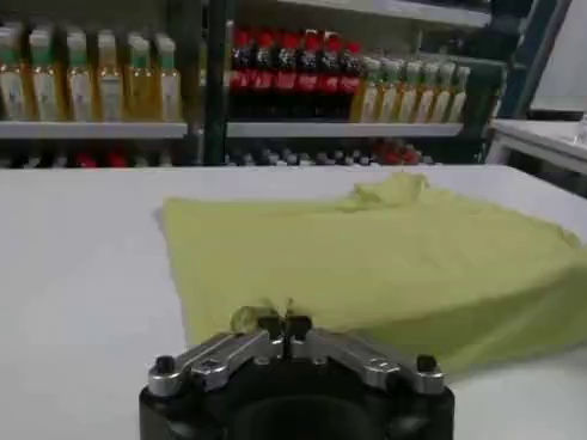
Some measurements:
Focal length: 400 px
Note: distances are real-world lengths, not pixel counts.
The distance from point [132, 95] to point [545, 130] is 1.24 m.
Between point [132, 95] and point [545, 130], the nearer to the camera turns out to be point [132, 95].
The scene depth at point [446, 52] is 1.53 m.
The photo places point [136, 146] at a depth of 1.20 m.
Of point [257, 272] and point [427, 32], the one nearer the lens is point [257, 272].
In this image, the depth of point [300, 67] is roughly 1.16 m.
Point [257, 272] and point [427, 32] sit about 1.56 m from each other.
